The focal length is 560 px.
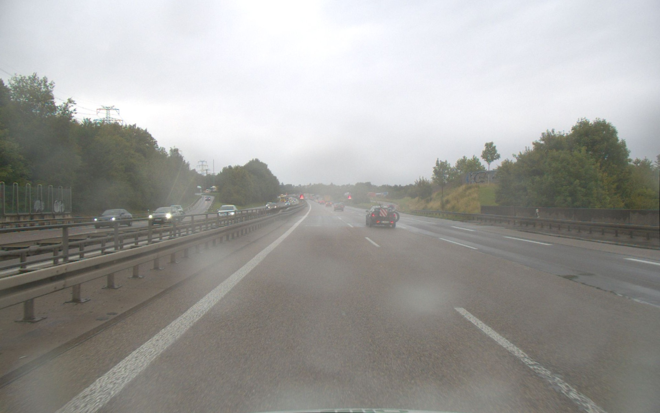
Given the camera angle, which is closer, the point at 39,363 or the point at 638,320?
the point at 39,363

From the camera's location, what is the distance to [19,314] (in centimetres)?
716

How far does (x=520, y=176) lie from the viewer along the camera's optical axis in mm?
52258

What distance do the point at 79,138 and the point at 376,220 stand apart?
47343 millimetres

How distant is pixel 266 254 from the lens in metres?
16.8

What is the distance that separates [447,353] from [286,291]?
4.59m

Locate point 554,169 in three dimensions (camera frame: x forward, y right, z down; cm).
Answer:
(4542, 1792, -262)

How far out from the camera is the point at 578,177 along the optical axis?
4605cm

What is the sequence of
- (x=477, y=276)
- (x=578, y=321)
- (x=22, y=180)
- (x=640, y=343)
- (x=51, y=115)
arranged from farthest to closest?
(x=51, y=115)
(x=22, y=180)
(x=477, y=276)
(x=578, y=321)
(x=640, y=343)

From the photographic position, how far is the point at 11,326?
652 cm

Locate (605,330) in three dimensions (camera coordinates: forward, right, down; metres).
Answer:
(7.04, 3.42, 1.54)

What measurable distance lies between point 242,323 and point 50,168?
56694 mm

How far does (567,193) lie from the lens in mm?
44156

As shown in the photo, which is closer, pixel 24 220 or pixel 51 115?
pixel 24 220

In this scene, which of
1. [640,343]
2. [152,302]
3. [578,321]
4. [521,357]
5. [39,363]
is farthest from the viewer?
[152,302]

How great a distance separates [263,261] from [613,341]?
10.1 metres

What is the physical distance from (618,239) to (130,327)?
24.6 metres

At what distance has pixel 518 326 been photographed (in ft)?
24.0

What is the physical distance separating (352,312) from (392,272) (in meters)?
4.87

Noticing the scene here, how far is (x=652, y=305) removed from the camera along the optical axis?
8.96 meters

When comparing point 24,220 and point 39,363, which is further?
point 24,220

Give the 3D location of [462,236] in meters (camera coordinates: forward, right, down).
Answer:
(28.02, 6.41, 1.58)

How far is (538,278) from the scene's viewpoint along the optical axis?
1204 centimetres
